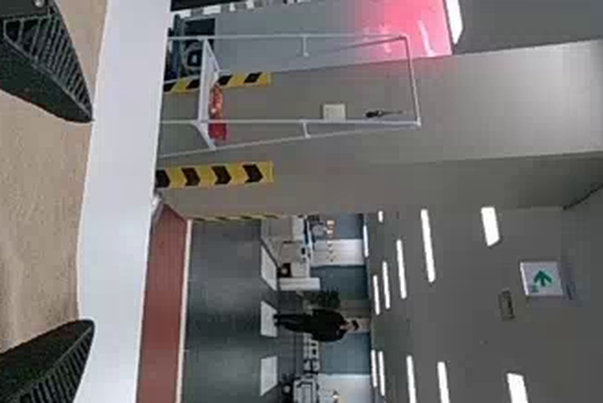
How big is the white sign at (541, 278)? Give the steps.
True size: about 22.8 cm
Edge pixels: (523, 278), (559, 278)
Size in pixels = 559 - 523 = 36 px
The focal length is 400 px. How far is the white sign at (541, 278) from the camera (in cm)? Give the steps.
Distance from the camera = focal length * true size / size in pixels = 400 * 22.8 / 36 = 253.3 cm
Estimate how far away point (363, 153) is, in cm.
219.5
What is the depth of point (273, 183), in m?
2.374
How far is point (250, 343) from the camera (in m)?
5.676
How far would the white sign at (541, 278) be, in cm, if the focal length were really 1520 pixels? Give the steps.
Distance from the camera = focal length * true size / size in pixels = 1520 * 22.8 / 36 = 962.7 cm
